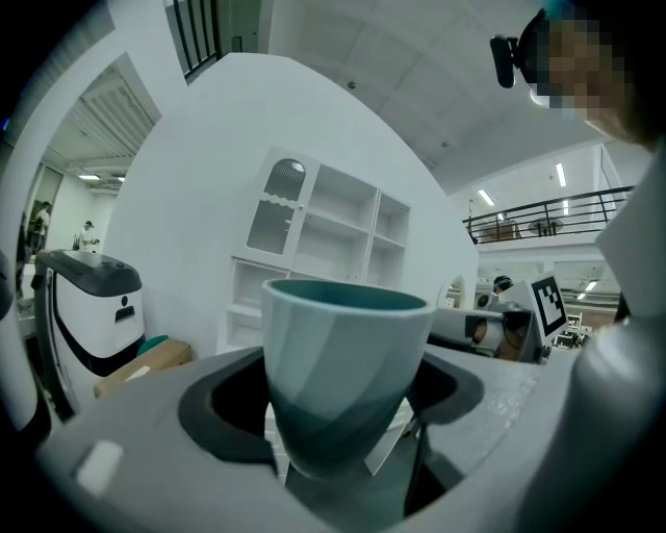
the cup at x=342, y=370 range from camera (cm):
5.0
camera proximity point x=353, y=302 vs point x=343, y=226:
point x=353, y=302
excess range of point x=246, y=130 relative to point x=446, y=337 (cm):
73.7
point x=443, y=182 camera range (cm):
387.1
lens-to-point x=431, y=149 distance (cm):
340.5
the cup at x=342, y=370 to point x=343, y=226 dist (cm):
85.9
